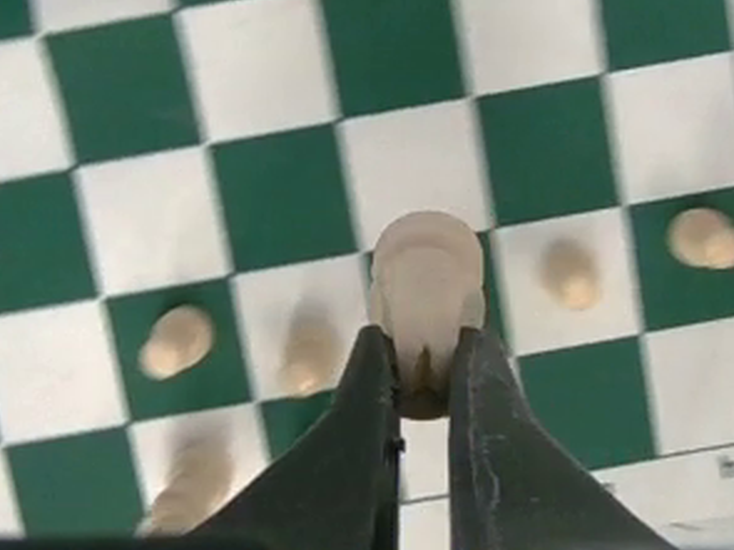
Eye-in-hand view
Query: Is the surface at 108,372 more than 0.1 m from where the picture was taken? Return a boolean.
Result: true
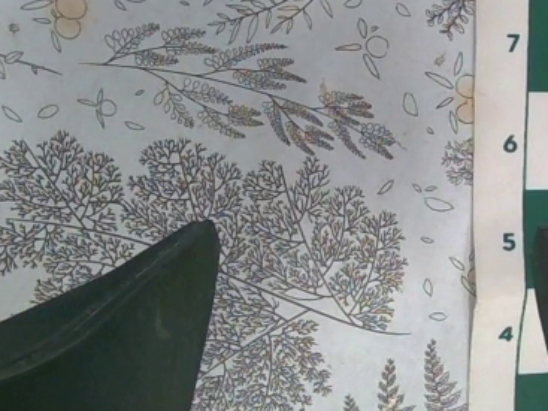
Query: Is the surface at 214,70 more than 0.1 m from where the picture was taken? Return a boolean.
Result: true
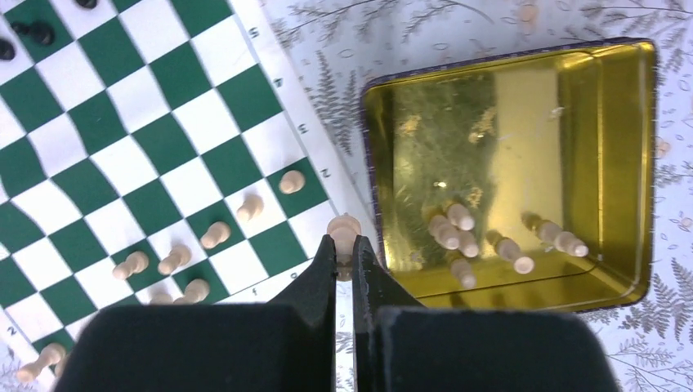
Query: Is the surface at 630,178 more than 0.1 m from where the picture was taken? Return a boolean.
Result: true
